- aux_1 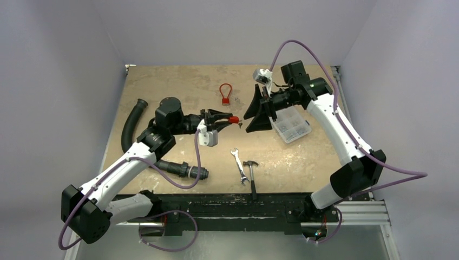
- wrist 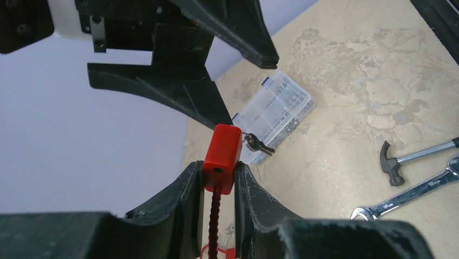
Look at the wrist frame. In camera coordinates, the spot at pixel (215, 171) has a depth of 129 millimetres.
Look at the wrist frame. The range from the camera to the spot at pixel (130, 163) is 674 millimetres.
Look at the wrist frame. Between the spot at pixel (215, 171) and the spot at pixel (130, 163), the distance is 621 millimetres.
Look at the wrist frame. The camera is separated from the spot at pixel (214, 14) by 124 millimetres.
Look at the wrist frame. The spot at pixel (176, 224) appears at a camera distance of 72 millimetres.
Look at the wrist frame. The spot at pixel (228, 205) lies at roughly 554 millimetres from the camera.
